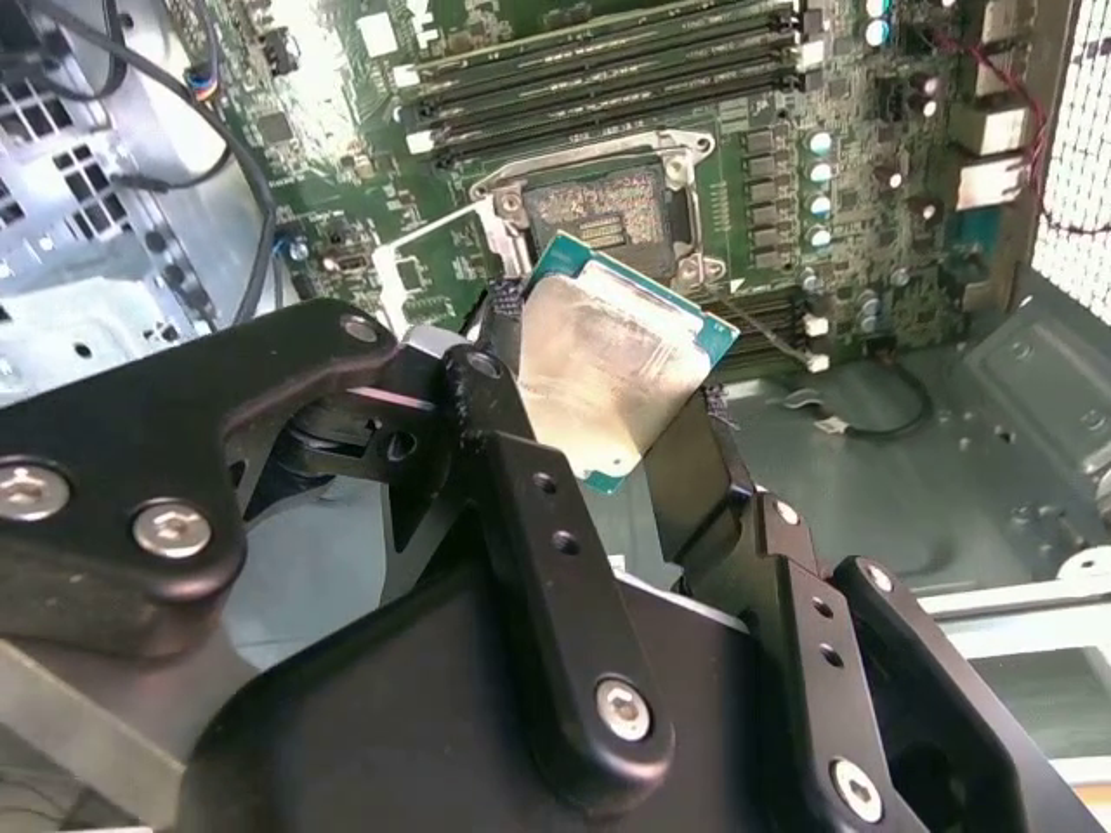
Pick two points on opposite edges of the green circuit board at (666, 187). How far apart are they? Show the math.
True size ≈ 27.8 cm
Edges: (275, 187), (959, 187)
Apparent size = 959 - 275 = 684 px
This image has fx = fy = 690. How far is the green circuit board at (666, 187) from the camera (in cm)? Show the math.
Distance from the camera = focal length · true size / apparent size = 690 · 27.8 / 684 = 28.0 cm
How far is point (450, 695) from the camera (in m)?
0.063
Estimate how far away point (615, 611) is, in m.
0.072
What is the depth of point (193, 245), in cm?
32.3
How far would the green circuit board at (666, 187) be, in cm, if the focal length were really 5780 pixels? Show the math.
Distance from the camera = focal length · true size / apparent size = 5780 · 27.8 / 684 = 234.9 cm
